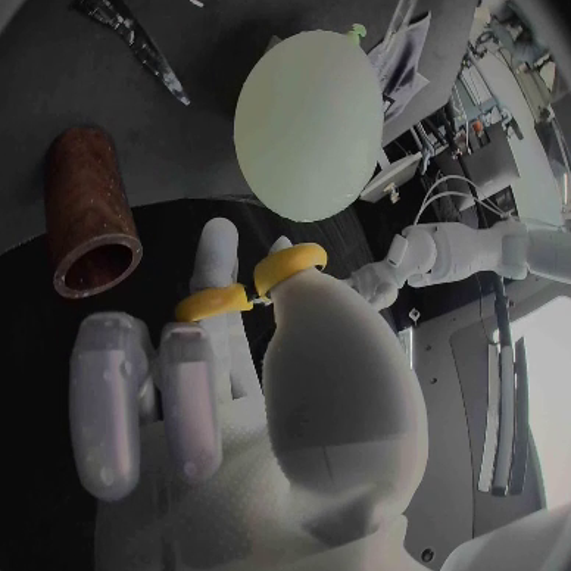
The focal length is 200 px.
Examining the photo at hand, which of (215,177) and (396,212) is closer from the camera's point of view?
(215,177)

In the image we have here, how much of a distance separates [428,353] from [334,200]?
8.485ft

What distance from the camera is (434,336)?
215.7cm

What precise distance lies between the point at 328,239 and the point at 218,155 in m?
1.386

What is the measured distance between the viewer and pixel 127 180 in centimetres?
18.4

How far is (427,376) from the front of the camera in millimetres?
1767

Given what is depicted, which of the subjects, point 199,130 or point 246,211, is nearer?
point 199,130

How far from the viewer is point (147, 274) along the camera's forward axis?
18.62 inches

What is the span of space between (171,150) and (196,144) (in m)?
0.036

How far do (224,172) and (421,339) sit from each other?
2.886m

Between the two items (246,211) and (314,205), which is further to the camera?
(246,211)

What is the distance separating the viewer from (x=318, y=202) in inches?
7.27

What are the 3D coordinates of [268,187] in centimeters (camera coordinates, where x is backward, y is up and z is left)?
(-17.8, 7.4, 1.5)

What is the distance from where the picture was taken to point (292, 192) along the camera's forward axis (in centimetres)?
17.6

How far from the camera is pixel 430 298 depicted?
244.2 centimetres

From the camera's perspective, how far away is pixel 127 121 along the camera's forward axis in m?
0.131

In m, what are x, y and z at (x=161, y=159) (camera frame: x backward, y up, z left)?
(-0.202, 0.132, 0.154)
